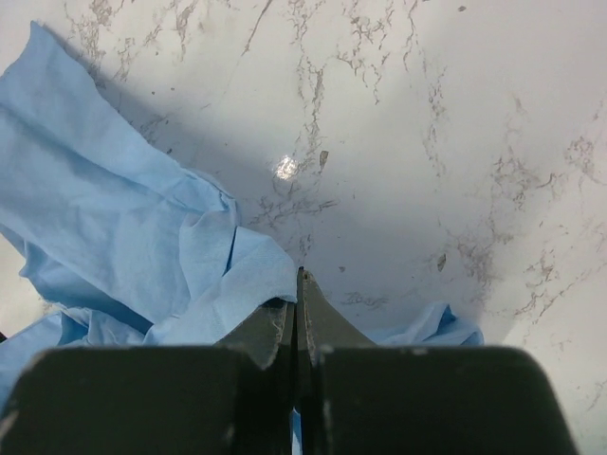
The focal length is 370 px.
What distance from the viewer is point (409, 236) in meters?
0.300

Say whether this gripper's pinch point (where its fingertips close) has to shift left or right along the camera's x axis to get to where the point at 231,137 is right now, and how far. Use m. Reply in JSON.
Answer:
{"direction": "left", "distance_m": 0.062}

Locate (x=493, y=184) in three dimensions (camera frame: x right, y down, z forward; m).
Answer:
(0.145, -0.033, 0.277)

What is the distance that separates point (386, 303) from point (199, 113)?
24.2cm

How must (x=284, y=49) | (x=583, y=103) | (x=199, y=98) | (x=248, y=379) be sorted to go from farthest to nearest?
(x=199, y=98)
(x=284, y=49)
(x=583, y=103)
(x=248, y=379)

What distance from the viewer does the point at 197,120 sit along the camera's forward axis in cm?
34.8

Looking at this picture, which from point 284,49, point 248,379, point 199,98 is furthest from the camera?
point 199,98

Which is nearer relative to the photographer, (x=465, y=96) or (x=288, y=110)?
(x=465, y=96)

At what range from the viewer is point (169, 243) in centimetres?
35.6

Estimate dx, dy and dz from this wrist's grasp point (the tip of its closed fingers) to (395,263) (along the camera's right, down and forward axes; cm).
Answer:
(7.9, 0.9, 15.6)

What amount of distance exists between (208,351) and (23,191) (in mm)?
468

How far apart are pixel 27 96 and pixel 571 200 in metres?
0.537

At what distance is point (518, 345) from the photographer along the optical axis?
282 mm

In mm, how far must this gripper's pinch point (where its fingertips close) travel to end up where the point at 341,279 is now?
176

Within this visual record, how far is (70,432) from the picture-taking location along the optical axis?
0.030 meters

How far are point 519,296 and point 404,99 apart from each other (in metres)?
0.175

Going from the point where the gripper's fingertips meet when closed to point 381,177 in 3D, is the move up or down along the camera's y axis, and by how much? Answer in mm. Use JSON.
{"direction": "up", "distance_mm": 62}

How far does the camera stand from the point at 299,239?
32.8cm

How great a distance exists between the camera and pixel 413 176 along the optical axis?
295 mm

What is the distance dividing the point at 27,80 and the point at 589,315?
57.9 cm

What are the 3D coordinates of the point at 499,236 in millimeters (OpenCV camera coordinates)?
(150, 6, 279)

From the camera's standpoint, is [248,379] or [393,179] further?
[393,179]

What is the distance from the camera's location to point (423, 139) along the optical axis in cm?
29.0

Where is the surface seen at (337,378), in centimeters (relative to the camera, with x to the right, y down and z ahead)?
(0.3, 1.4, 3.4)

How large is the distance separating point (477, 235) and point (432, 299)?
0.200 feet

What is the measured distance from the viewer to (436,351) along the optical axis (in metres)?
0.034

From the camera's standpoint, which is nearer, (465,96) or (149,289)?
(465,96)
